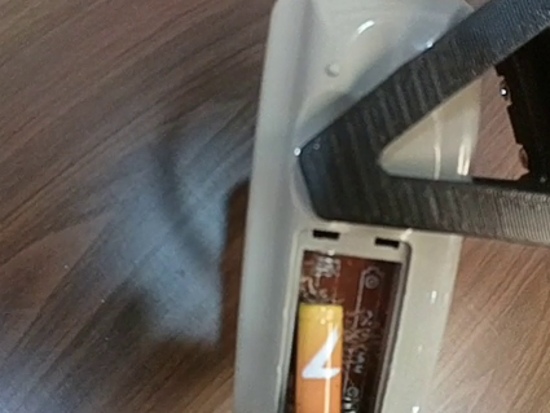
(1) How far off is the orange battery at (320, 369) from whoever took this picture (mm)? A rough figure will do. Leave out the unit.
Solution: 90
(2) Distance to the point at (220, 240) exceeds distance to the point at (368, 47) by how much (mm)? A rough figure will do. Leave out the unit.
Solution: 106
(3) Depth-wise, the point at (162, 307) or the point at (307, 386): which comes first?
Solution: point at (307, 386)
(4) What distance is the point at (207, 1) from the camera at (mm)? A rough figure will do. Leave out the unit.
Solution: 217
